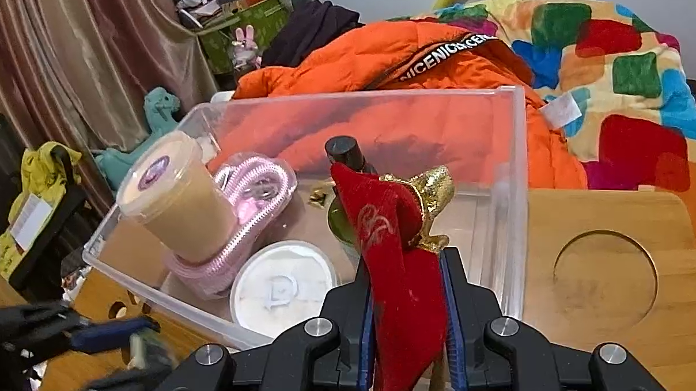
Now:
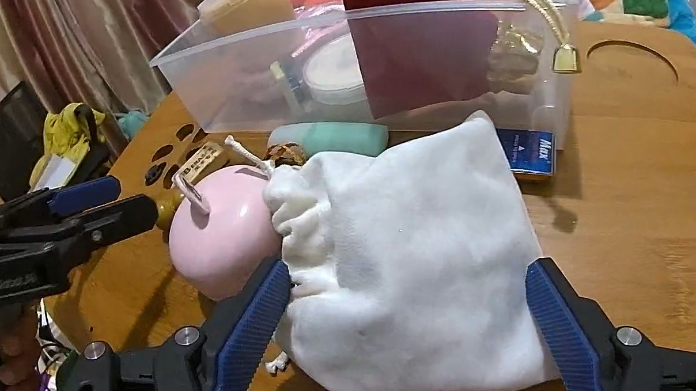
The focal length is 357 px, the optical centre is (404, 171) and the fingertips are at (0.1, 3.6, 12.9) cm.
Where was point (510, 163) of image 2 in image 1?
out of view
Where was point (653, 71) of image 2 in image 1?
[629, 282]
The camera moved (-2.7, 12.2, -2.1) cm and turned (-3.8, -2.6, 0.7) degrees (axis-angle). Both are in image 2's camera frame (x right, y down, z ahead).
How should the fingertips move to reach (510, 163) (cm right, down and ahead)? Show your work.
Same point in image 1: out of view, so can't triangulate
Depth by eye ~ 15.2 cm
Right of the camera ~ 4.7 cm
Down from the camera ~ -0.4 cm
Offset = (right, down, depth) - fingertips = (4.7, -0.4, 15.2) - (0.1, 3.6, 12.9) = (4.6, -4.0, 2.3) cm
Between the fingers? no
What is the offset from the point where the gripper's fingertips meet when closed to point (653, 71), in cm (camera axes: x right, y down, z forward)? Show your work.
Same point in image 1: (629, 282)
Lens distortion: too large to triangulate
Depth by eye ~ 19.3 cm
Right of the camera ~ 17.0 cm
Down from the camera ~ -6.9 cm
Offset = (right, down, depth) - fingertips = (17.0, -6.9, 19.3) - (0.1, 3.6, 12.9) = (16.9, -10.5, 6.4) cm
Between the fingers? no
